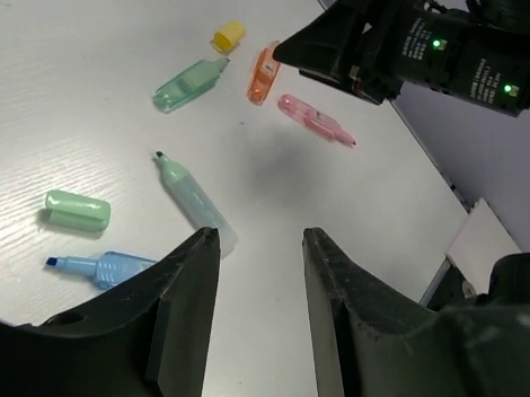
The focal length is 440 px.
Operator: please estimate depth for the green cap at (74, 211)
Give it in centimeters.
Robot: It's roughly 30.4 cm from the lens.
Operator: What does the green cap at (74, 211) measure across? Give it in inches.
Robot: It's about 0.9 in across.
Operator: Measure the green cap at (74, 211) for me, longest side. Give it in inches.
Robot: About 1.7 in, I think.
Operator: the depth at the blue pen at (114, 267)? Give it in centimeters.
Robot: Somewhere near 30.4 cm.
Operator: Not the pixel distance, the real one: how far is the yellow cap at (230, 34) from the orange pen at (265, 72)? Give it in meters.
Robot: Roughly 0.057 m in a straight line.
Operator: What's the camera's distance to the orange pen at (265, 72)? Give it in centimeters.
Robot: Somewhere near 50.5 cm.
